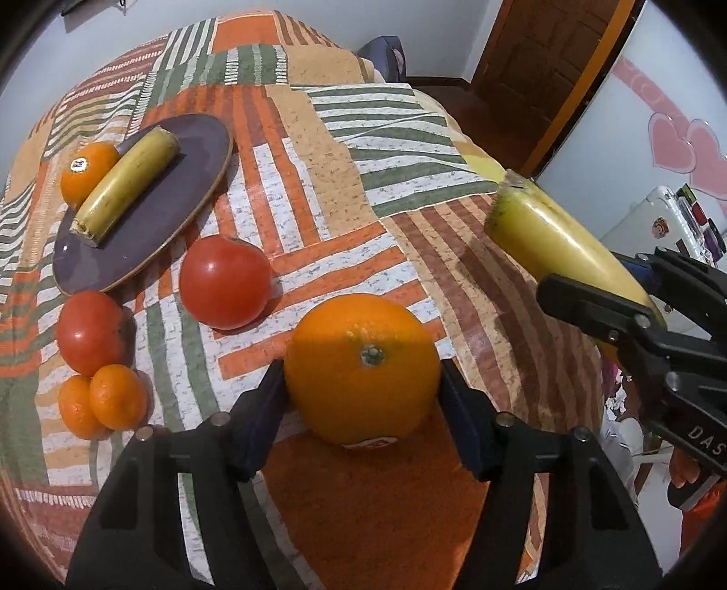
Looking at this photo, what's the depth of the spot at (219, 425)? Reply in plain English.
The spot at (219, 425) has a depth from the camera of 6.8 cm.
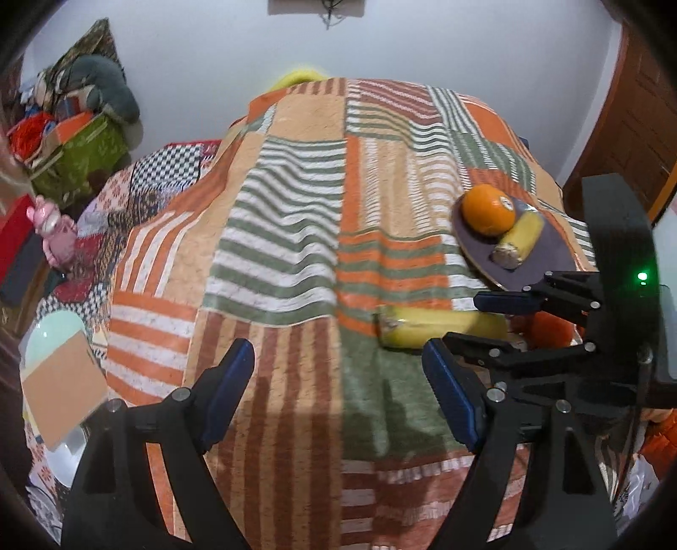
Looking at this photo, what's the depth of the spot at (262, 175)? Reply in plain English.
The spot at (262, 175) has a depth from the camera of 26.8 cm.
